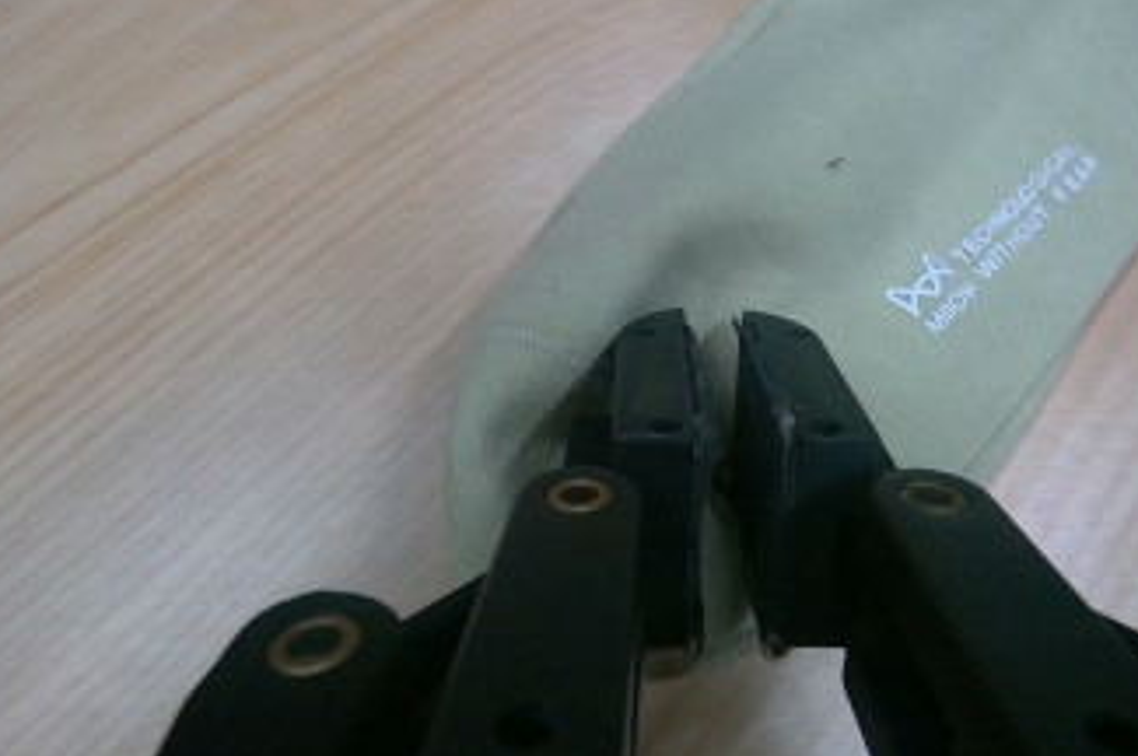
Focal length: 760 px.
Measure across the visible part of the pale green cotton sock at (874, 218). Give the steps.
Physical size ≈ 7.9 cm
Edges: (701, 67), (1053, 376)
Apparent size = √((1053 - 701)² + (376 - 67)²) = 468 px
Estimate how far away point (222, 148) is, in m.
0.126
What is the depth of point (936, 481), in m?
0.072
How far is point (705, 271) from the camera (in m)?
0.104
